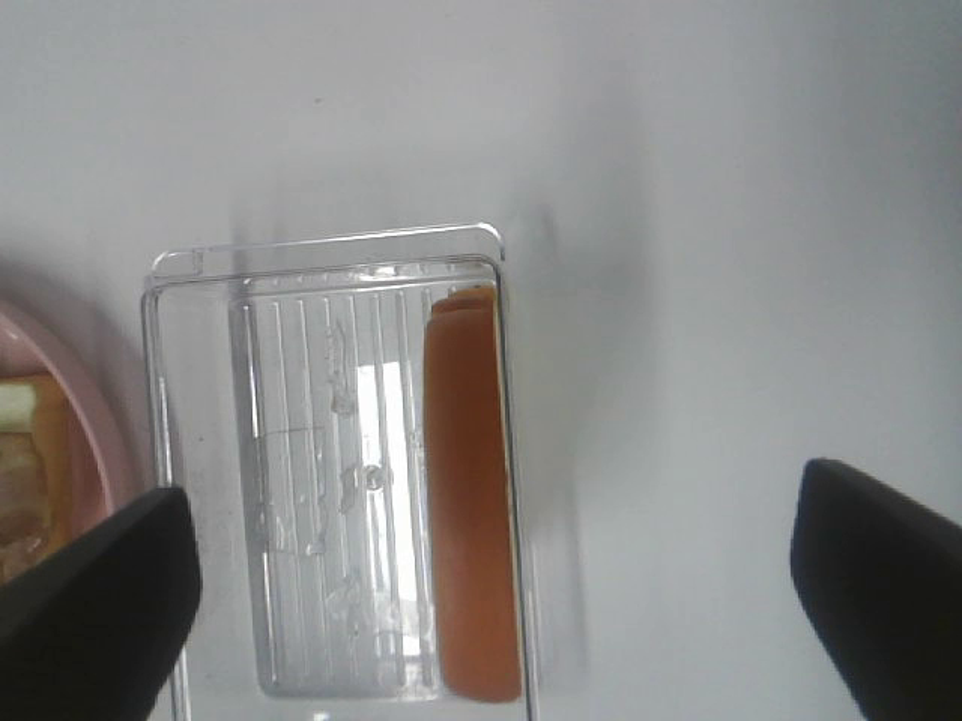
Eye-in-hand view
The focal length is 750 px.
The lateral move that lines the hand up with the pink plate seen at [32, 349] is 178mm to the left.
